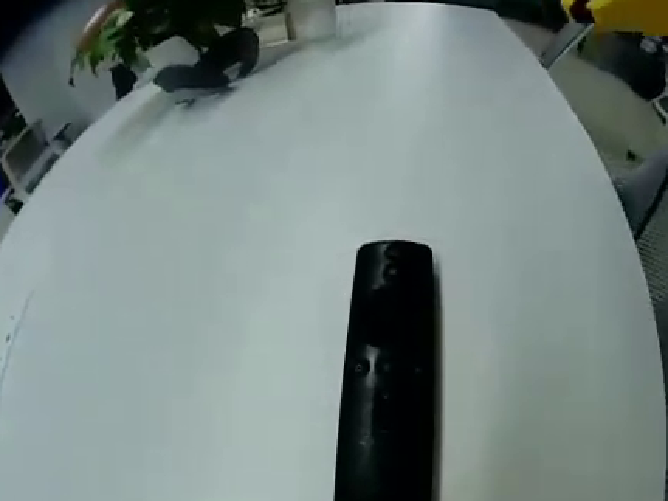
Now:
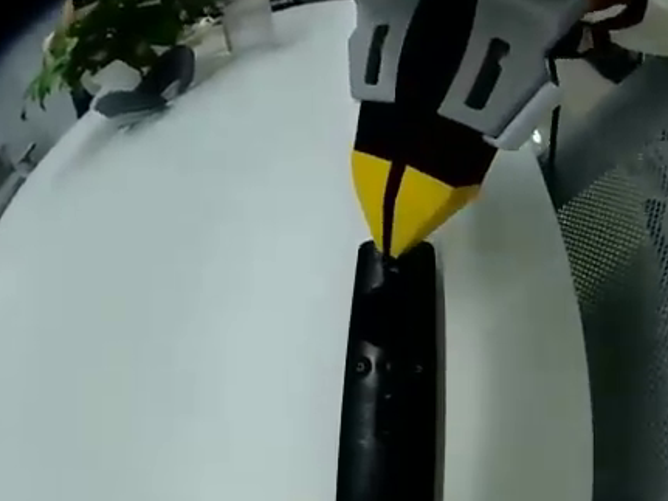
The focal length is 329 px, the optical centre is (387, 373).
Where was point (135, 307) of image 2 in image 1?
[214, 284]
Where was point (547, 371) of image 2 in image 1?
[633, 385]
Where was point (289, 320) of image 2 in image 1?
hidden
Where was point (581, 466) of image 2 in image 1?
[656, 472]
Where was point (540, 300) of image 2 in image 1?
[626, 320]
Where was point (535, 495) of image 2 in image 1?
[621, 497]
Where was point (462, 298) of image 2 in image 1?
[566, 312]
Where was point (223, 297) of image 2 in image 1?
[328, 283]
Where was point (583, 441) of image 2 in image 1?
[658, 450]
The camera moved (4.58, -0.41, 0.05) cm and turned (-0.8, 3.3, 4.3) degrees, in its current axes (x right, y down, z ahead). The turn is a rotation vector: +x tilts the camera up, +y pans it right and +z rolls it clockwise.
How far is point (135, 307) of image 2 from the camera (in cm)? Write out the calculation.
In image 1: (214, 284)
Lens distortion: too large to triangulate
Estimated depth ≈ 16.0 cm
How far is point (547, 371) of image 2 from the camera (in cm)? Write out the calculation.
In image 1: (633, 385)
Lens distortion: too large to triangulate
Estimated depth ≈ 14.6 cm
